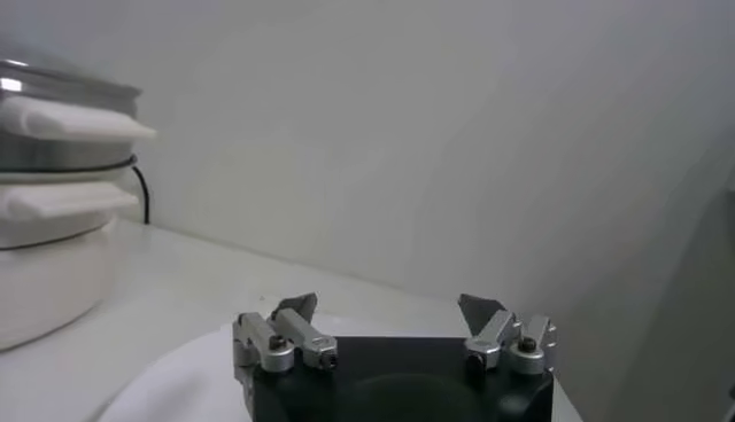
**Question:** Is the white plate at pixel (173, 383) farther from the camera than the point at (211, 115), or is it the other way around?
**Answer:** The point at (211, 115), it's more distant.

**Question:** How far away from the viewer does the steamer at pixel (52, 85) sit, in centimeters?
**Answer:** Roughly 25.8 centimeters from the viewpoint.

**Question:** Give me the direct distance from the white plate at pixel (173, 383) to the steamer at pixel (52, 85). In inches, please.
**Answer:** It comes to 8.8 inches.

